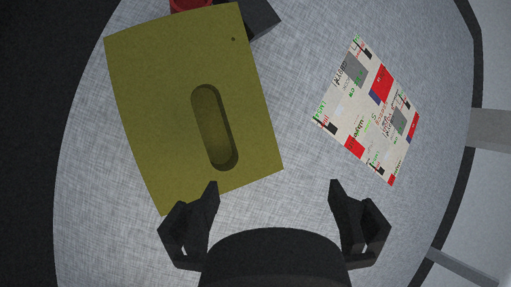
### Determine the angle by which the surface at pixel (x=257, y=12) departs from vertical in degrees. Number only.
90

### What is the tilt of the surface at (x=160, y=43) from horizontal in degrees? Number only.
0

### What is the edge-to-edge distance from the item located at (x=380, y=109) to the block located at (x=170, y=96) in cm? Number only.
9.5

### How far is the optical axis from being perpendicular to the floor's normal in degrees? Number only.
70

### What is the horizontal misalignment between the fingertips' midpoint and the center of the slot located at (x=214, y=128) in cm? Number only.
6.3

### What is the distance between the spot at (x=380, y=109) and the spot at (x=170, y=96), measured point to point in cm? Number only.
39.8

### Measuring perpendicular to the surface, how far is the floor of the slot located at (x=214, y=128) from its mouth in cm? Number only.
3.5

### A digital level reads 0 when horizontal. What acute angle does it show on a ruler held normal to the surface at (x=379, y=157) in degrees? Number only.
90

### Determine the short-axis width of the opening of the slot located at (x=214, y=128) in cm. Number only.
3.3

